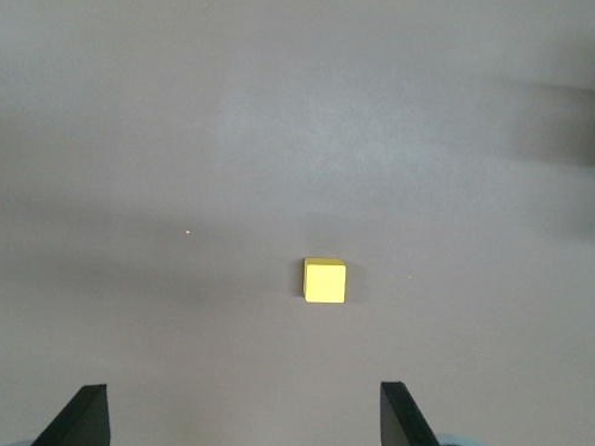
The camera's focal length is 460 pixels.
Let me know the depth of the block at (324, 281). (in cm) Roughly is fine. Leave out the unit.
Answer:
60
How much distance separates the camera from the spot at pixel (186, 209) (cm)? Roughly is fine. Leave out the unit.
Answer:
62
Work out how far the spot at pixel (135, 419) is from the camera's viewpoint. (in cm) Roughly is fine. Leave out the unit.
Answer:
65
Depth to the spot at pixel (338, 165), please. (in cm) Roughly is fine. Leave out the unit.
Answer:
63
